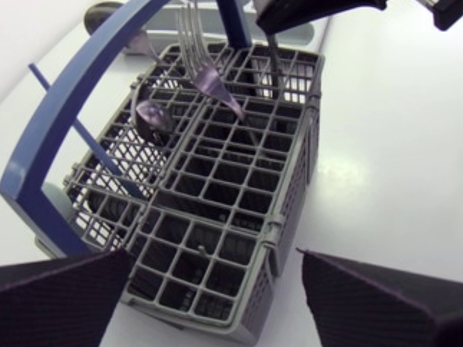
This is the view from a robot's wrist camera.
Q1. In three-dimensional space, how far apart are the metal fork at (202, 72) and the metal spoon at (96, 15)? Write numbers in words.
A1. Twelve centimetres.

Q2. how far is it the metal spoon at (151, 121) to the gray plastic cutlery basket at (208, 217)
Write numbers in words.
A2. Seven centimetres.

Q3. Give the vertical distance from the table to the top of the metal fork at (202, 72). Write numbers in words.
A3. Nineteen centimetres.

